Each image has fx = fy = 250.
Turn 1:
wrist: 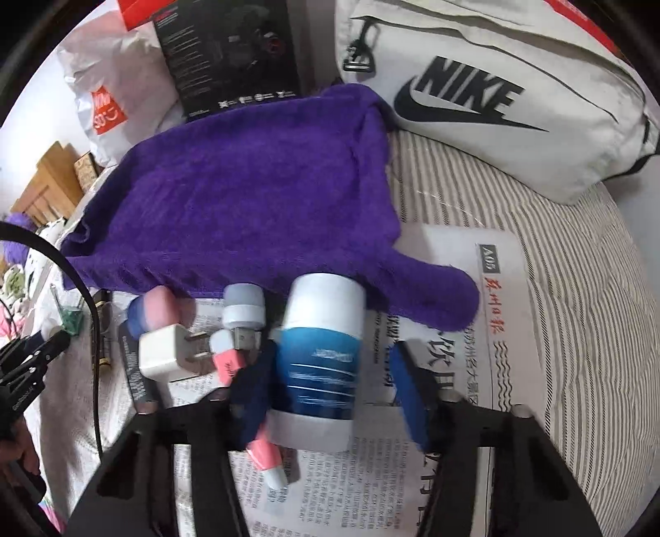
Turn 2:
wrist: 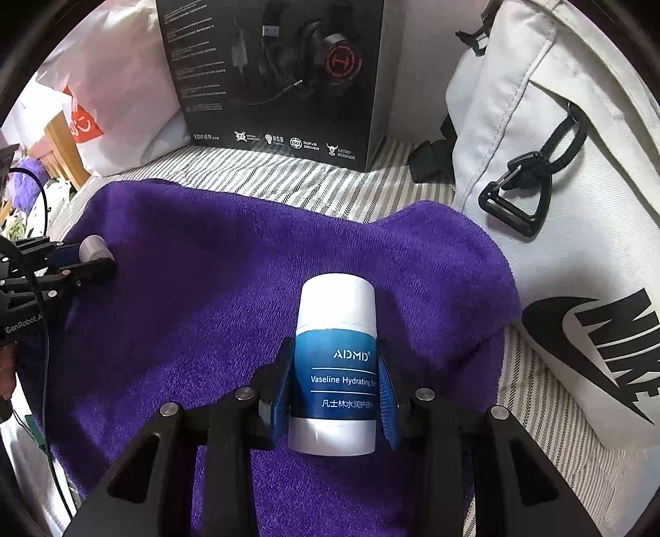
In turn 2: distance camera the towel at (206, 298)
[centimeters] 13.9
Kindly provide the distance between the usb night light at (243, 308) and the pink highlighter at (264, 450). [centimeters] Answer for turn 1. 7.1
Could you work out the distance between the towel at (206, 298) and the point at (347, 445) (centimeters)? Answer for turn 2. 11.3
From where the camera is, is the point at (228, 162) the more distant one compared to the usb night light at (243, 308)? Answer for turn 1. Yep.
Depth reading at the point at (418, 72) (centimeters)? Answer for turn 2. 17.0
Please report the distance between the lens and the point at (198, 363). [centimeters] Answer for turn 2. 12.0
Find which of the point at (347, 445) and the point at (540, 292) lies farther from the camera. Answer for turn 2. point at (540, 292)
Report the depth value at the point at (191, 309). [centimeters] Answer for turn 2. 13.5
